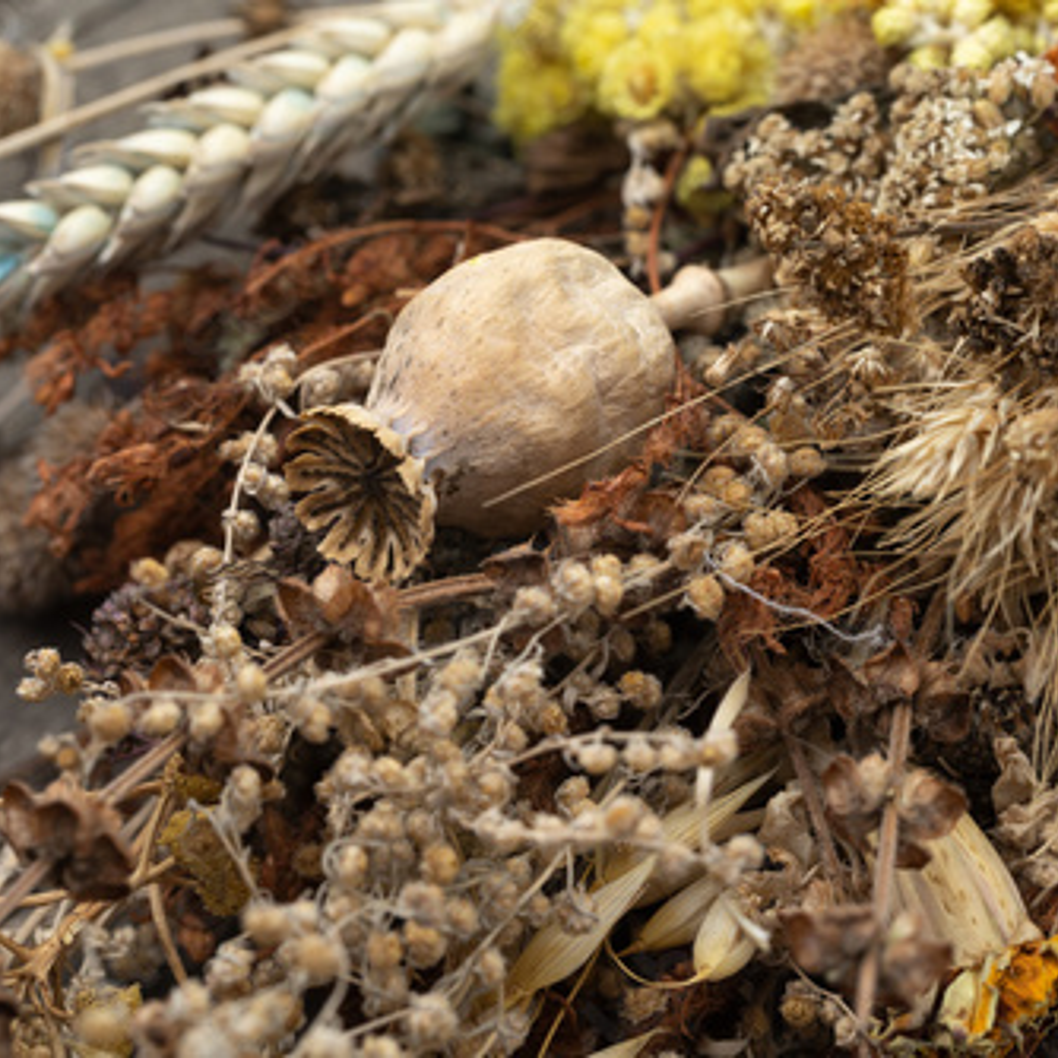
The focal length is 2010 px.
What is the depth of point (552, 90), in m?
0.295
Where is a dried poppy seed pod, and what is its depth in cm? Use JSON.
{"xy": [486, 407], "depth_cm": 22.6}
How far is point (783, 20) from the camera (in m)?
0.280
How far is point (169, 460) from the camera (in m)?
0.250
